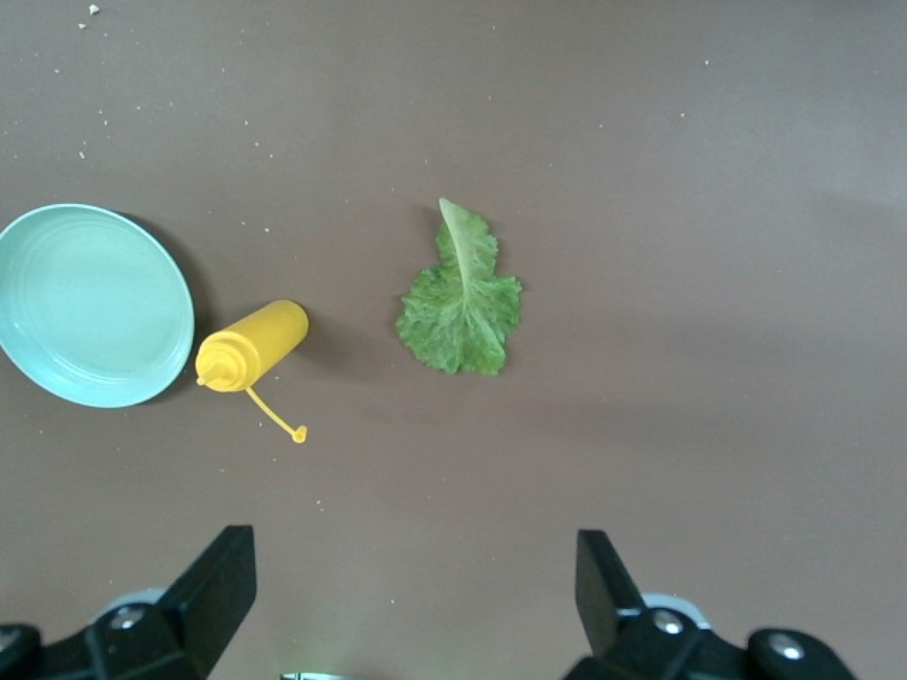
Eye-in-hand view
After a 600 mm push forward along its pointing axis, is the end effector still shy of the yellow squeeze bottle near (241, 353)? (yes/no)
no
How much more forward travel do the fingers need to be level with the green lettuce leaf near (461, 310), in millimeters? Roughly is fine.
362
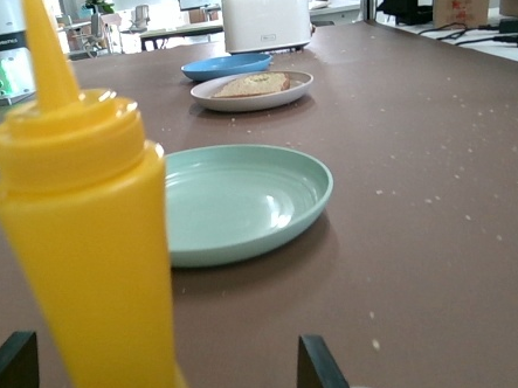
After a 500 mm push forward along its pointing axis, is the end effector still shy of the mint-green plate near (241, 200)? (yes/no)
no
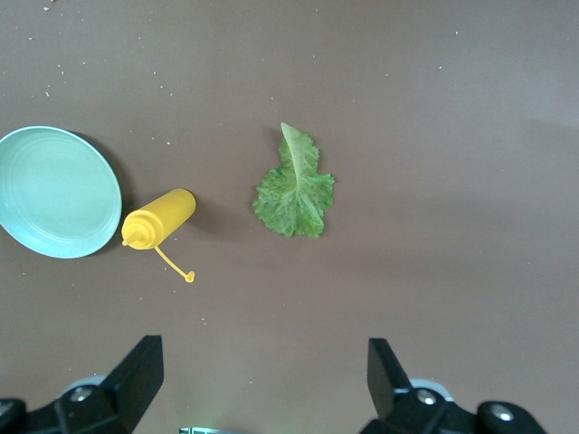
After a 480 mm push forward along its pointing axis, is the end effector still shy of the yellow squeeze bottle near (154, 221)? (yes/no)
no
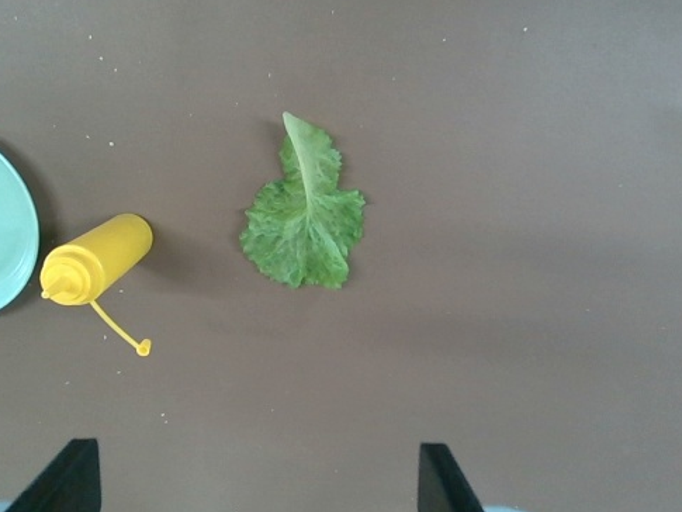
After a 900 mm push forward along its pointing axis, is the end effector still shy of the green lettuce leaf near (304, 222)? (yes/no)
no
